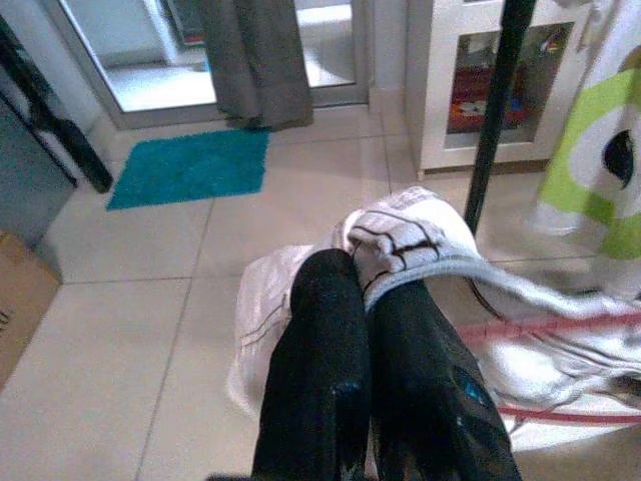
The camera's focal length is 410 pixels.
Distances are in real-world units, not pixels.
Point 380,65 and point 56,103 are 0.92 m apart.
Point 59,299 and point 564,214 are 1.12 m apart.
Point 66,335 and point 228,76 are 0.76 m apart.
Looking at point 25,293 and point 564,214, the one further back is point 25,293.
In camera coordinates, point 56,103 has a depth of 1.08 m.
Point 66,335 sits 0.94 m from the camera.
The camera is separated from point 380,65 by 1.24 m.
